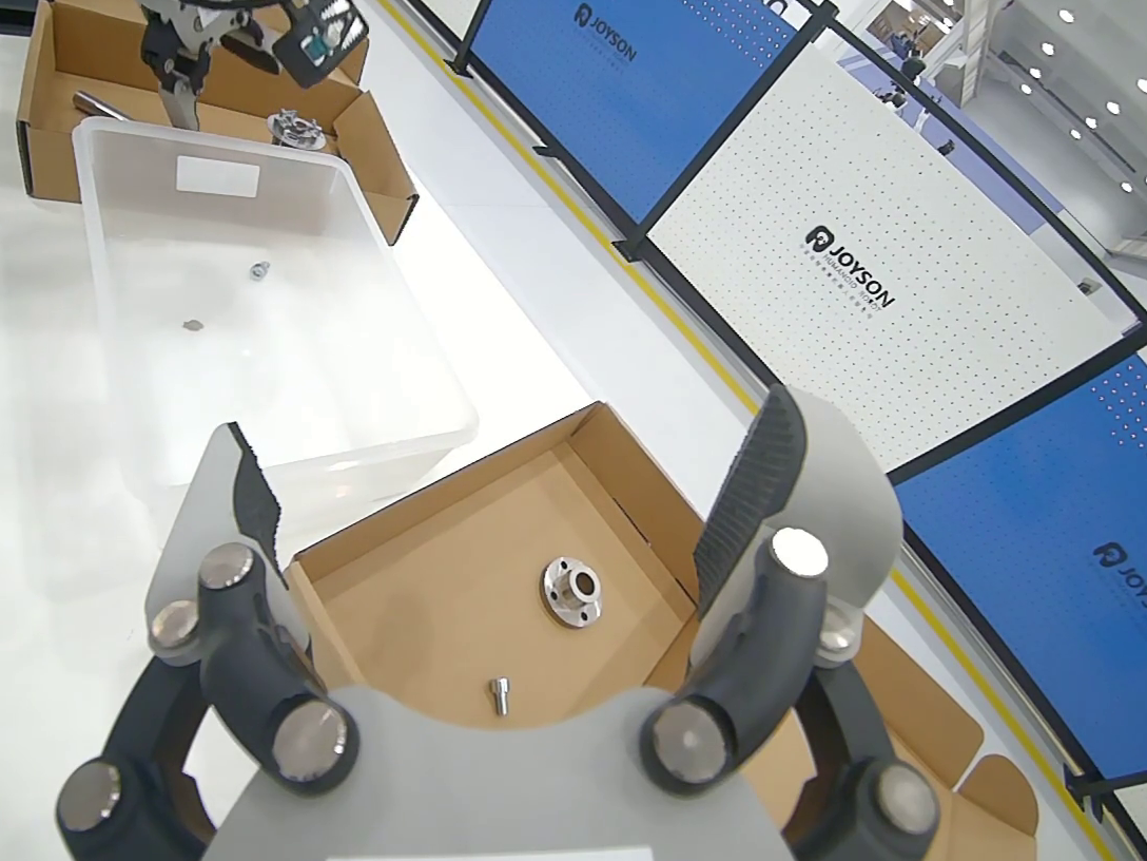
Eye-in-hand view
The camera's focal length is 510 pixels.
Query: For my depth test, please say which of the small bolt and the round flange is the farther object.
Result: the round flange
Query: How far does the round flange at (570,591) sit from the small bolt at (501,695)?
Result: roughly 87 mm
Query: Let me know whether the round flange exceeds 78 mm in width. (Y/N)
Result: N
